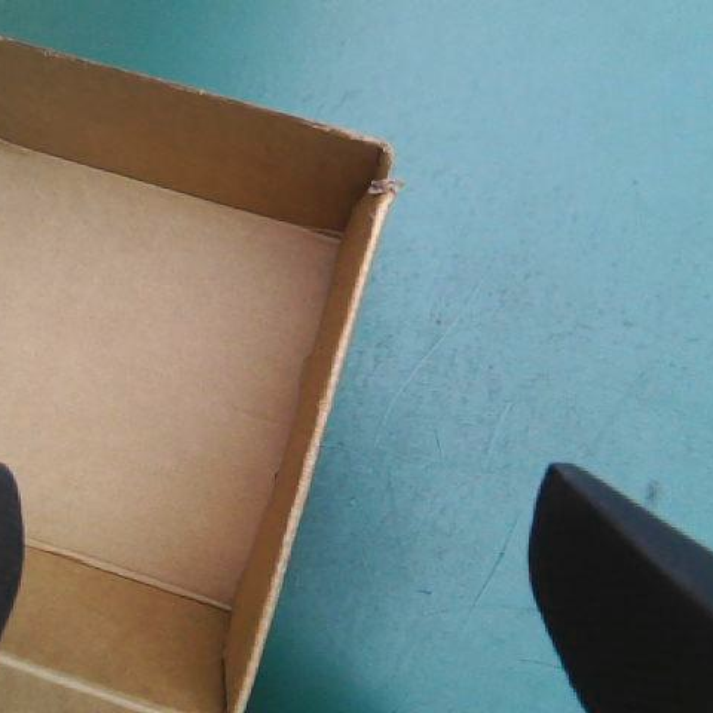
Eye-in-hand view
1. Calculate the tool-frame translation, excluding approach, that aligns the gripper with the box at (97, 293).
Left 8.3cm; down 3.8cm.
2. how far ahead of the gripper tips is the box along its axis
22.9cm.
